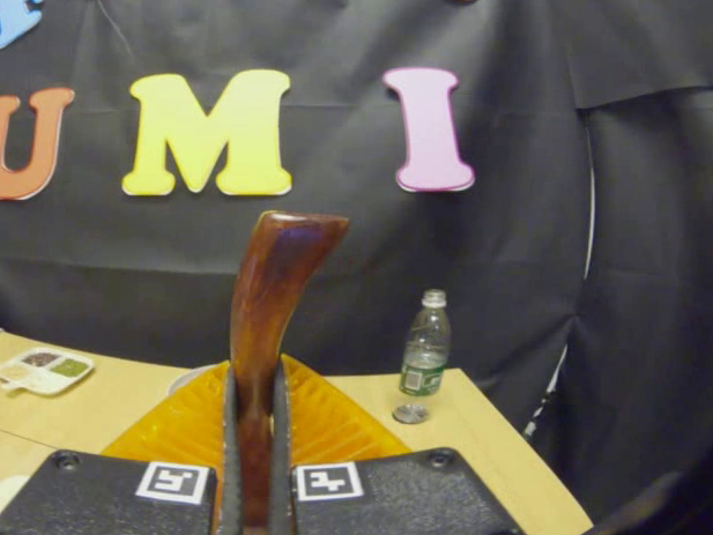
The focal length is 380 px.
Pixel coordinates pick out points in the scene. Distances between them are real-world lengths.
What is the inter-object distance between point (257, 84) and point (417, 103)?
35.1 cm

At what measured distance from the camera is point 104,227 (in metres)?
0.621

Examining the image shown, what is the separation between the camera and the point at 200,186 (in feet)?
2.229

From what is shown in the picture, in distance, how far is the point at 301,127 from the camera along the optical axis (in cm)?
70.1

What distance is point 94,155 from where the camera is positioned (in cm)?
59.6

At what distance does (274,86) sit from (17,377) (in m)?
0.832

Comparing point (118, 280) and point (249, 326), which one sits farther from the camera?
point (118, 280)

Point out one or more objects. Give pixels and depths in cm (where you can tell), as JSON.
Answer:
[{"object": "tabletop", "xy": [492, 465]}, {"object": "spoon", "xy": [267, 313], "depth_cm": 11.6}, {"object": "bottle", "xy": [424, 357], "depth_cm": 50.0}, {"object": "small divided tray", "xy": [44, 369], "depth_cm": 47.0}]

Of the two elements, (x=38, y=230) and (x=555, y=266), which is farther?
(x=555, y=266)

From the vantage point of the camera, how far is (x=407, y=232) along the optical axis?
76.0 cm

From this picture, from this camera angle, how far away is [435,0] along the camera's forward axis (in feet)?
2.319

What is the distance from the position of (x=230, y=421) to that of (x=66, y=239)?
0.760m

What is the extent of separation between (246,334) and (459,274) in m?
0.731

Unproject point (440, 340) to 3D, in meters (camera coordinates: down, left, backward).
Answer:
(0.114, -0.121, -0.501)

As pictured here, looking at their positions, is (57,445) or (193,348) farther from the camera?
(193,348)

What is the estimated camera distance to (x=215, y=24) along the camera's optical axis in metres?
0.640

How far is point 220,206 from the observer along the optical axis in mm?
684

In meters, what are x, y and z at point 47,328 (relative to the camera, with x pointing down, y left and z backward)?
(0.189, 0.662, -0.609)
